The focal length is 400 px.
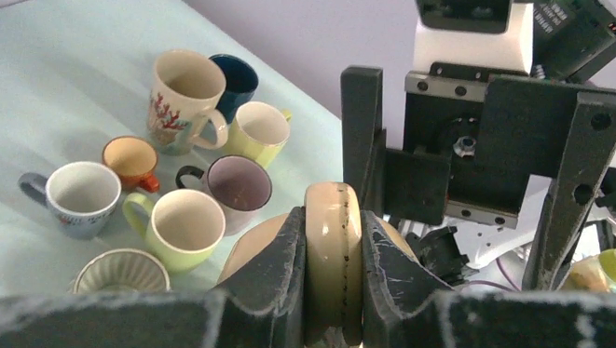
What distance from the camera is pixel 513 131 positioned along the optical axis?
0.625ft

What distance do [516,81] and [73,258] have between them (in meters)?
0.507

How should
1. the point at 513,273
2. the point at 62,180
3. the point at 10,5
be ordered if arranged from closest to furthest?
the point at 62,180 → the point at 10,5 → the point at 513,273

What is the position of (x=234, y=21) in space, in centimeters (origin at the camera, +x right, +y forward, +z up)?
(-15.7, 88.4, 33.2)

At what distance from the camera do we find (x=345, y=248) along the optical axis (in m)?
0.103

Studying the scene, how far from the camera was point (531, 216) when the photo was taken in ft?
1.636

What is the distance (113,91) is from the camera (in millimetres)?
651

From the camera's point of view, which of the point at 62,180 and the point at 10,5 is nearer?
the point at 62,180

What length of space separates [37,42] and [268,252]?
71.3 centimetres

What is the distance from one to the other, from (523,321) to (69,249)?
0.559 m

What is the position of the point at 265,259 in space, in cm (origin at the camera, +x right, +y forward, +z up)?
(-0.9, 9.2, -1.9)

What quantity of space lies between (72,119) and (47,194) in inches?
7.79

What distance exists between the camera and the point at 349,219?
0.357ft

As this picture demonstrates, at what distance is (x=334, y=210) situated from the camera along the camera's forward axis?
11.0cm

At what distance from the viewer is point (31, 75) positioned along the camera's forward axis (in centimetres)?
60.7

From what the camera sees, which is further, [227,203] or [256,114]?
[256,114]

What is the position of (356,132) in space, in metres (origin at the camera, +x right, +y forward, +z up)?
(0.026, 0.208, 0.022)

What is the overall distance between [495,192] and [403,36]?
23.21 inches

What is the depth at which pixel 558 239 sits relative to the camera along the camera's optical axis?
16.7 centimetres

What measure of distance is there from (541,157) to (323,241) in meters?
0.144

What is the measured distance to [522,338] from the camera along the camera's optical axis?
0.030 meters

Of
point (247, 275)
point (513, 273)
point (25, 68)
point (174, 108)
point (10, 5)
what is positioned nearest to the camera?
point (247, 275)
